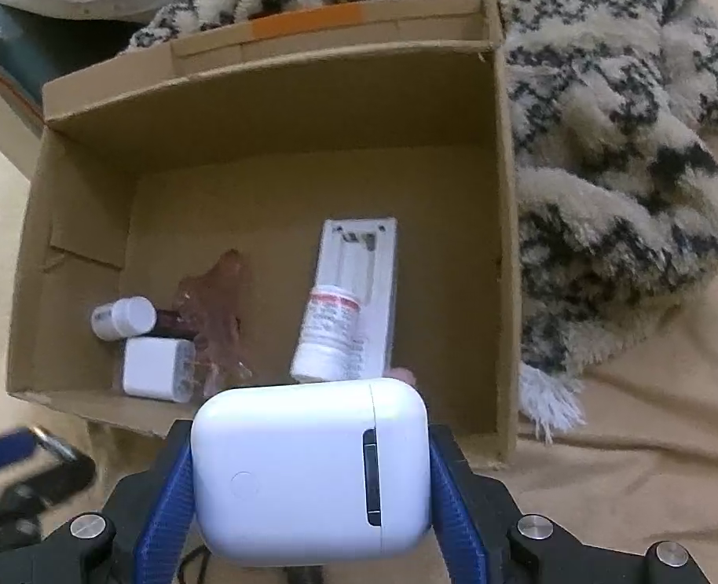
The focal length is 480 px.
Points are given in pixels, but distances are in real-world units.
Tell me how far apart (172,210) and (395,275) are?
0.610 feet

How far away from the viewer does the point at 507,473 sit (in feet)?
0.812

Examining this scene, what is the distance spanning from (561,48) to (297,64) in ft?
0.720

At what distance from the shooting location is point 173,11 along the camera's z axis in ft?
1.374

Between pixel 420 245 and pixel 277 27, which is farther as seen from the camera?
pixel 277 27

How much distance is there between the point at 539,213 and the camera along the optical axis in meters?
0.258

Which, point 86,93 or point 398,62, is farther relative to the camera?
point 86,93

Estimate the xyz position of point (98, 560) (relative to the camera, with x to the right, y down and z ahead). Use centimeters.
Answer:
(-4.3, 4.5, 6.3)

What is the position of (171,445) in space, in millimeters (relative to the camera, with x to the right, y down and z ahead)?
(-42, 34, 99)

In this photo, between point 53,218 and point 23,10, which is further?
point 23,10

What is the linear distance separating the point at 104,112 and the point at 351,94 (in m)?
0.155

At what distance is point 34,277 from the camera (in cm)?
26.2

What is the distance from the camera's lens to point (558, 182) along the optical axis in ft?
0.838

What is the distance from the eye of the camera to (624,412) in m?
0.247

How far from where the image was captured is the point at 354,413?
102 millimetres

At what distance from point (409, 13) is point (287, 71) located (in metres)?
0.188

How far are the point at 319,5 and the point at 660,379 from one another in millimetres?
411

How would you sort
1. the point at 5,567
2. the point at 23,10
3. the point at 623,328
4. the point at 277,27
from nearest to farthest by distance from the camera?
1. the point at 5,567
2. the point at 623,328
3. the point at 277,27
4. the point at 23,10

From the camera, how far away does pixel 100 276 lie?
0.326 meters

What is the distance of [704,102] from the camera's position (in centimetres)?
28.8

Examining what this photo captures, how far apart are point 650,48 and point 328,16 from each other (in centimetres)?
26.6

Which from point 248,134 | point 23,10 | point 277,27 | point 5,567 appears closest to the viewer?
point 5,567

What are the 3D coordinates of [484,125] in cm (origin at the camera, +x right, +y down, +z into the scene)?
(7.6, -9.9, 27.1)
